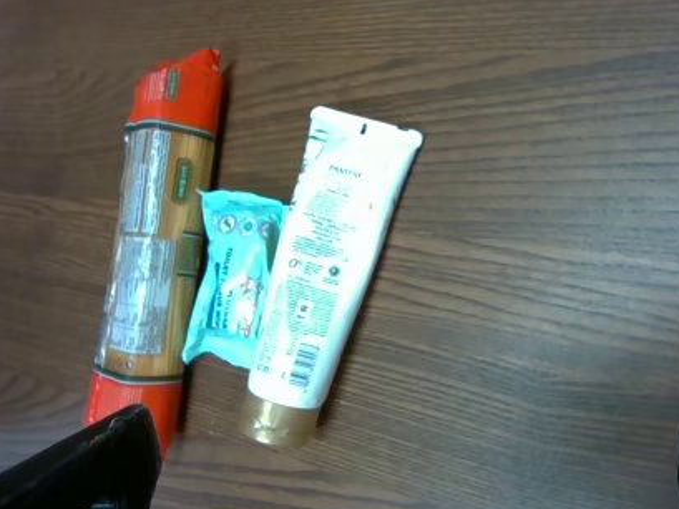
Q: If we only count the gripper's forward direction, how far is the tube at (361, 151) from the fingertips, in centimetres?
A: 26.9 centimetres.
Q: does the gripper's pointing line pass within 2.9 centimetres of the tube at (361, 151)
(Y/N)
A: N.
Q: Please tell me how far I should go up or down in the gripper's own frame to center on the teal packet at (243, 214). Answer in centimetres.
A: 6.8 centimetres down.
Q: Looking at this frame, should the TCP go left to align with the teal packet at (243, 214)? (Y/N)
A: Y.
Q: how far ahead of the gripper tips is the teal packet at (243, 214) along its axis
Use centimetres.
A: 27.4 centimetres.
